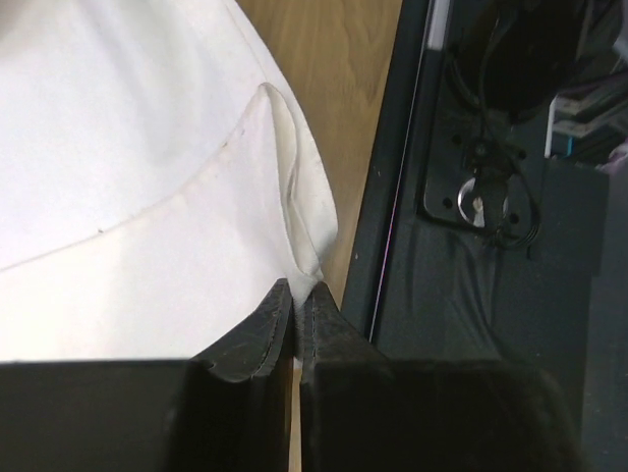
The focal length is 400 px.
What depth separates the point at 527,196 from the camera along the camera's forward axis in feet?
0.777

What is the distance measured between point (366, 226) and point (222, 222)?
0.082 m

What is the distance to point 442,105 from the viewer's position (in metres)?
0.242

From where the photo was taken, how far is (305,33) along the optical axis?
247mm

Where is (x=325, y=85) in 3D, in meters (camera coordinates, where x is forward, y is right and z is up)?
(0.242, 0.007, 0.091)

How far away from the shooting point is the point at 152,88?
0.218 m

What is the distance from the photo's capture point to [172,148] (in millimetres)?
213

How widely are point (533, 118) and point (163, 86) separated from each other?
220 mm

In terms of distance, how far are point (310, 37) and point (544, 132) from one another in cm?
15.7

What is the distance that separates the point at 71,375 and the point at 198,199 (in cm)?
17.9

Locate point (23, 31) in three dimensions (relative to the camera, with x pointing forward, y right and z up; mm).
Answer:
(229, -165, 116)

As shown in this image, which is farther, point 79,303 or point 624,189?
point 624,189

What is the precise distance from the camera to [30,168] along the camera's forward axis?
0.216m

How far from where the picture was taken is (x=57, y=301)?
205 mm

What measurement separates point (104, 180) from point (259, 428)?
0.197 m

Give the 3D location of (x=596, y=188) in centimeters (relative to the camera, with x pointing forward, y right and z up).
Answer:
(24.3, 17.5, 3.0)

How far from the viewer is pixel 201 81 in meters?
0.212

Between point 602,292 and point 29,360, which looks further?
point 602,292

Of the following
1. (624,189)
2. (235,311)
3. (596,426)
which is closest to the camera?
(235,311)

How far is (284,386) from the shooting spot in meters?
0.096

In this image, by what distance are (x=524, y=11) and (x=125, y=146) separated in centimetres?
19.8

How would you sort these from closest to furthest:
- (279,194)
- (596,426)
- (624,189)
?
(279,194)
(596,426)
(624,189)

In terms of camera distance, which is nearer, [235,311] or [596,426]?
[235,311]
